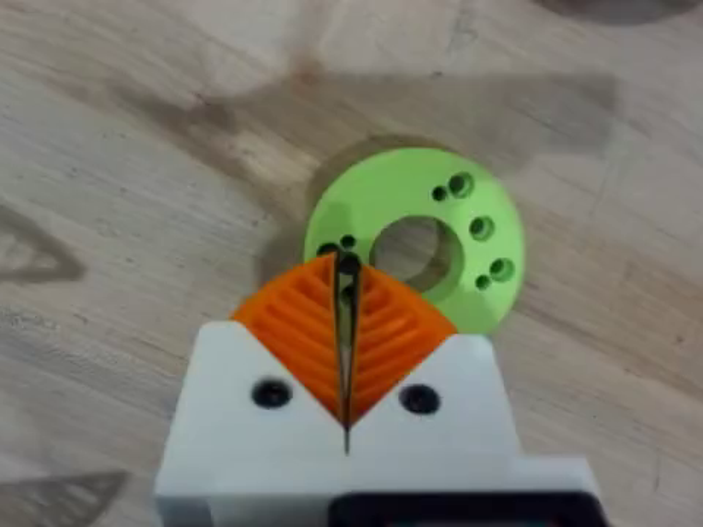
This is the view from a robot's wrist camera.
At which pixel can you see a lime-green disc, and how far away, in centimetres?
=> column 423, row 243, 21.7 cm
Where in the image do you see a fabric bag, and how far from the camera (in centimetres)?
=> not in the image
